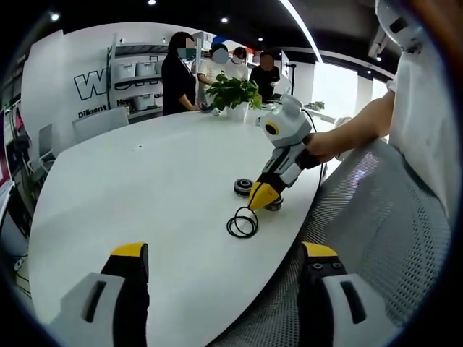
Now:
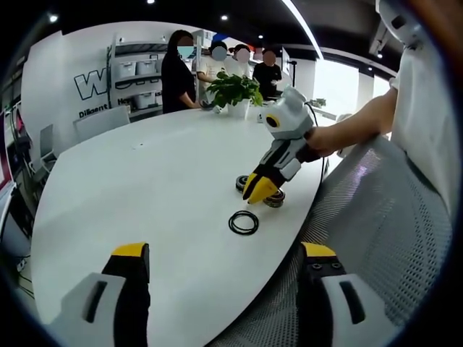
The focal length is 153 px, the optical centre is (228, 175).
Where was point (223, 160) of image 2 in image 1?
[221, 163]
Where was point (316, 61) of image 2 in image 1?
[315, 64]
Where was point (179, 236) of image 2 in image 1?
[177, 238]
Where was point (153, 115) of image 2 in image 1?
[153, 117]
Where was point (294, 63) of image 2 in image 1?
[294, 66]
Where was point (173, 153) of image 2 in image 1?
[172, 156]
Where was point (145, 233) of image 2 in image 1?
[144, 234]
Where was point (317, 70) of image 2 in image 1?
[316, 73]
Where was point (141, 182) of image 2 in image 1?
[140, 184]
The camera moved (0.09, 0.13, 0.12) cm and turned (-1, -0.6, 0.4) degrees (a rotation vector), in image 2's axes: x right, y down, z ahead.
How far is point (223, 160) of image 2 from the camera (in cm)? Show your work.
Match in image 1: (221, 163)
Lens distortion: small
Without the rotation = (221, 163) rotated by (1, 0.6, -0.4) degrees = (223, 160)
Shift in x = 223 - 223 = 0 px, too small to triangulate
Depth by eye: about 42.0 cm
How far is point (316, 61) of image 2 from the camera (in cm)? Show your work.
Match in image 1: (315, 64)
Lens distortion: too large to triangulate
Depth by eye: about 362.3 cm
